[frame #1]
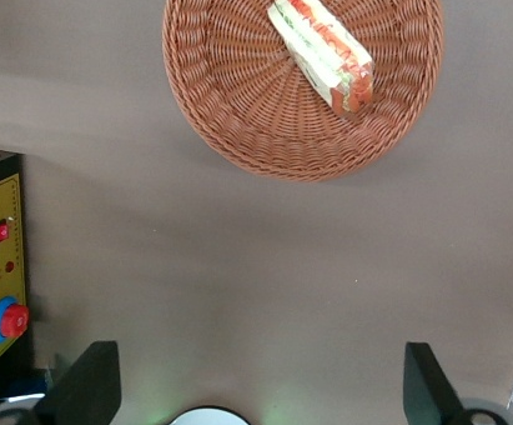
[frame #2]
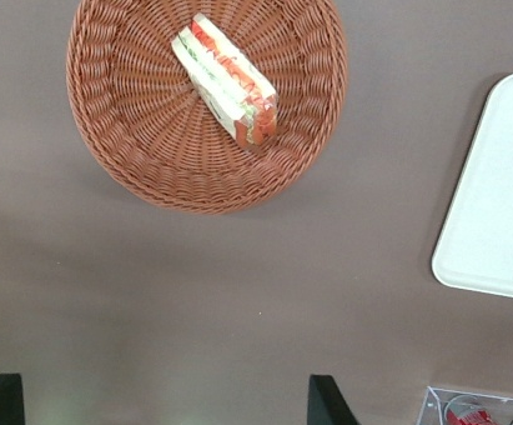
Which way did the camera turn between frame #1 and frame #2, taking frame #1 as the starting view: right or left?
right

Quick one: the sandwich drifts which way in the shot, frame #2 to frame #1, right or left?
right

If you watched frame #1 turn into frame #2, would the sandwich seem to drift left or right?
left

